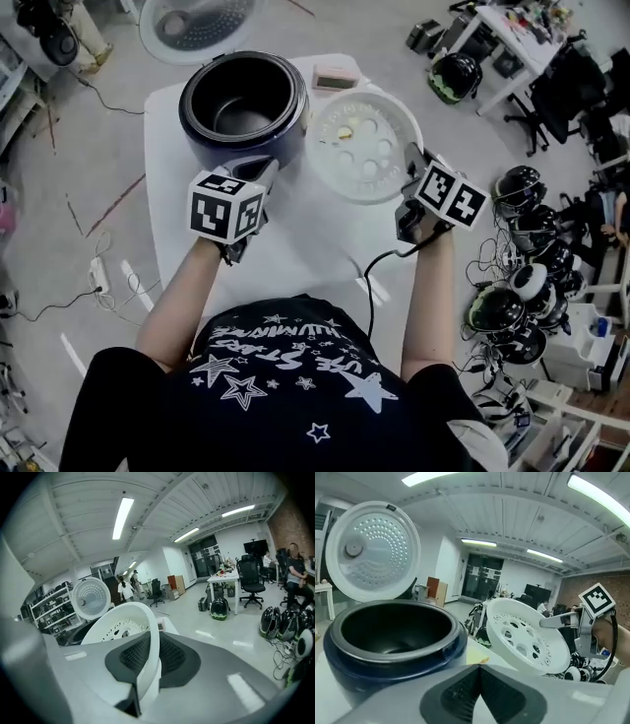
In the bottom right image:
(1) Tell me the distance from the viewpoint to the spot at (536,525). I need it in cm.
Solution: 207.5 centimetres
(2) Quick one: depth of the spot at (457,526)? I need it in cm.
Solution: 319.4 centimetres
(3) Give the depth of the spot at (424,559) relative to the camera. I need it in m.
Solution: 3.253 metres
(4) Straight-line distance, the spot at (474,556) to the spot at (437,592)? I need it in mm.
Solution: 2950 millimetres
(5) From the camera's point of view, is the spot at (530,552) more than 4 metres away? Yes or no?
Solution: No
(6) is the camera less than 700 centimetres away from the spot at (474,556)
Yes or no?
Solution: Yes
